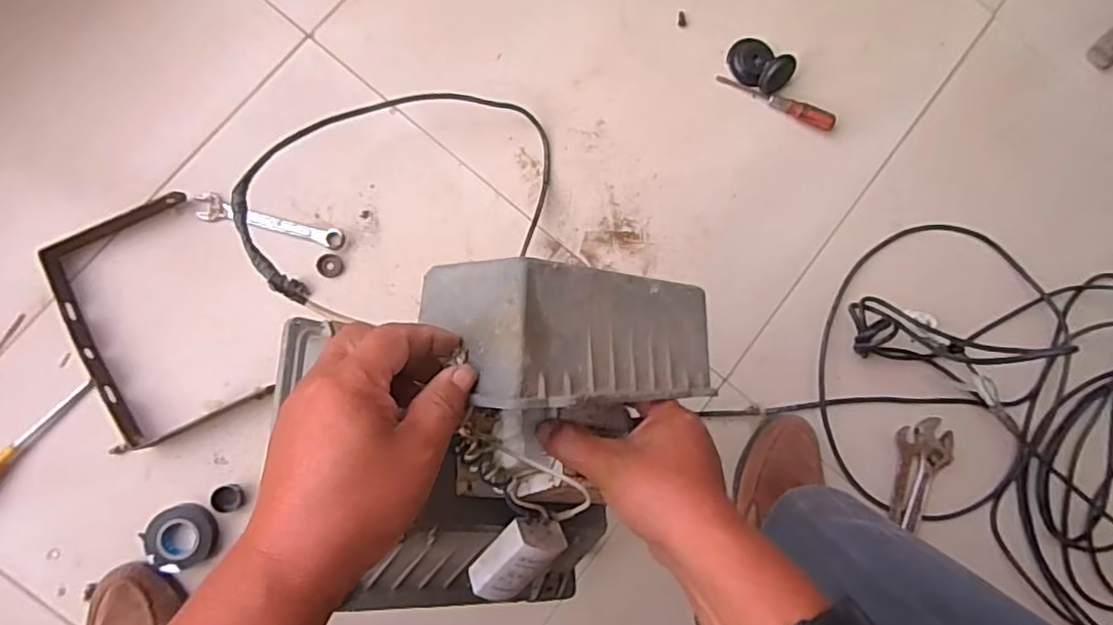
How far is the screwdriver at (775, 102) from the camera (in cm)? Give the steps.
Edges: (715, 78), (835, 125)
True size parallel to the image plane ≈ 15.2 cm
Size in the image = √((835 - 715)² + (125 - 78)²) = 129 px
Focal length ≈ 630 px
Distance from the camera = focal length × true size / size in the image = 630 × 15.2 / 129 = 74.2 cm
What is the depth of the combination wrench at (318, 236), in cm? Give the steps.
Edges: (190, 200), (345, 236)
True size parallel to the image plane ≈ 16.8 cm
Size in the image = √((345 - 190)² + (236 - 200)²) = 159 px
Distance from the camera = focal length × true size / size in the image = 630 × 16.8 / 159 = 66.6 cm
